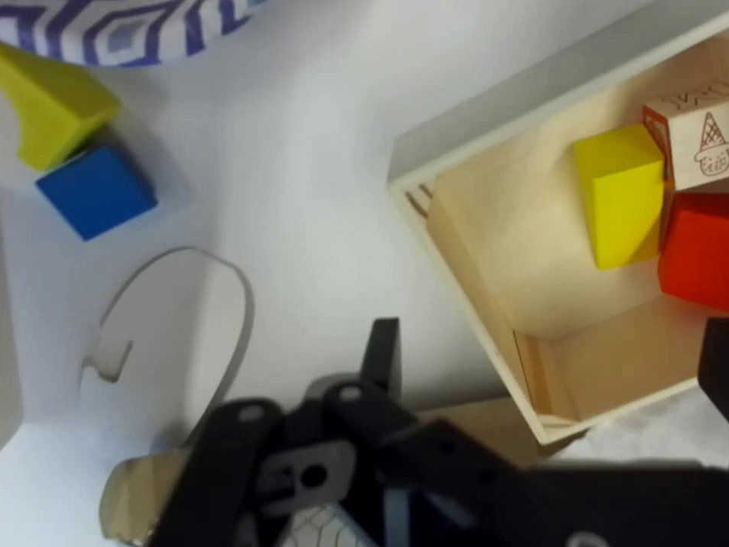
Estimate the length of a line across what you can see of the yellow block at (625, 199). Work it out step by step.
True size ≈ 6.1 cm
Opposite edges: (611, 130), (639, 261)
Size in pixels = √((639 - 611)² + (261 - 130)²) = 134 px
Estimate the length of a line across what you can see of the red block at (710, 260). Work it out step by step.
True size ≈ 4.8 cm
Opposite edges: (700, 304), (726, 194)
Size in pixels = √((726 - 700)² + (304 - 194)²) = 113 px
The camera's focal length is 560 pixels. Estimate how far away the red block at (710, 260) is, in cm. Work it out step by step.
Depth = focal length × true size / size in pixels = 560 × 4.8 / 113 = 23.8 cm
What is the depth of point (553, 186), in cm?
24.6
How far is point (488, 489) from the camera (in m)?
0.08
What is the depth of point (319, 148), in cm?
23.6
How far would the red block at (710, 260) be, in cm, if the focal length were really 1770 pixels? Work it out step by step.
Depth = focal length × true size / size in pixels = 1770 × 4.8 / 113 = 75.2 cm
